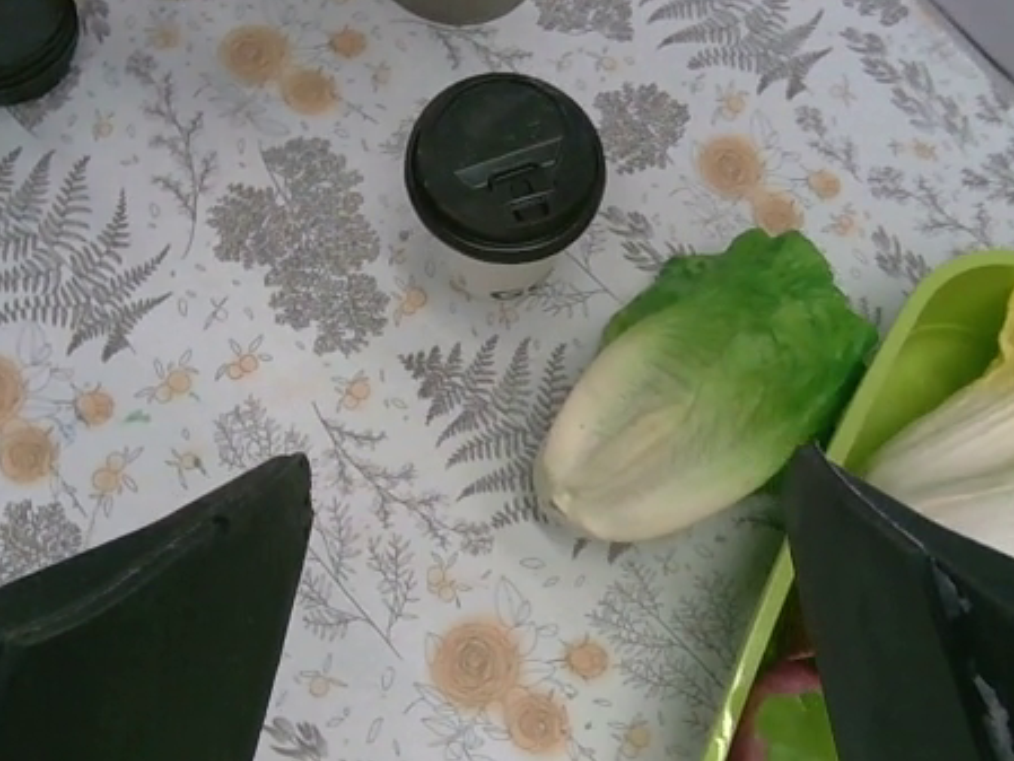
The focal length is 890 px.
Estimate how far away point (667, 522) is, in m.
0.398
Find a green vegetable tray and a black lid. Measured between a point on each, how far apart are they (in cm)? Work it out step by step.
Green vegetable tray: pixel (940, 348), depth ~ 49.8 cm
Black lid: pixel (502, 156), depth ~ 38.7 cm
Difference in the image plane ~ 25.3 cm
Depth difference = 49.8 - 38.7 = 11.1 cm
Total distance = sqrt(difference in the image plane**2 + depth difference**2) = sqrt(25.3**2 + 11.1**2) = 27.6 cm
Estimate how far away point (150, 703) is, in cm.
9.2
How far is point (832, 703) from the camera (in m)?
0.126
